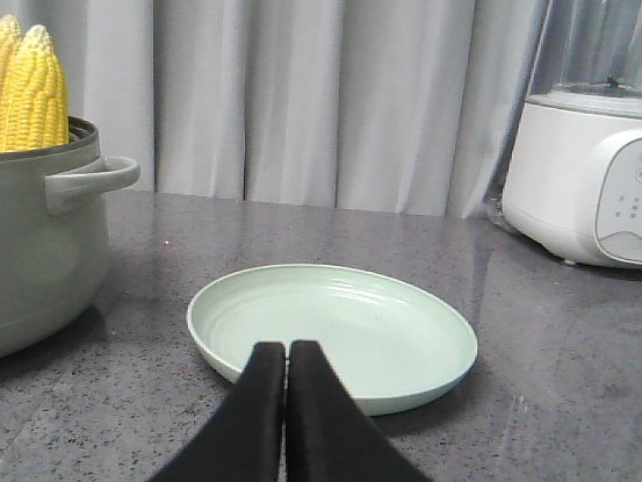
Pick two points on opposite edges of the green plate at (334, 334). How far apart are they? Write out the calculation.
Real size ≈ 19.5 cm
Edges: (192, 300), (470, 368)
Apparent size = sqrt((470 - 192)^2 + (368 - 300)^2) = 286 px
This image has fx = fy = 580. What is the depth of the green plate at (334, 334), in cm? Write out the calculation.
Distance = focal length * real size / apparent size = 580 * 19.5 / 286 = 39.5 cm
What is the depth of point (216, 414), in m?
0.087
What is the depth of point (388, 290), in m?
0.478
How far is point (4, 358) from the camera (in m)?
0.379
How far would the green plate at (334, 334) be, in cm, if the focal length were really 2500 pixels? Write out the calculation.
Distance = focal length * real size / apparent size = 2500 * 19.5 / 286 = 170.5 cm
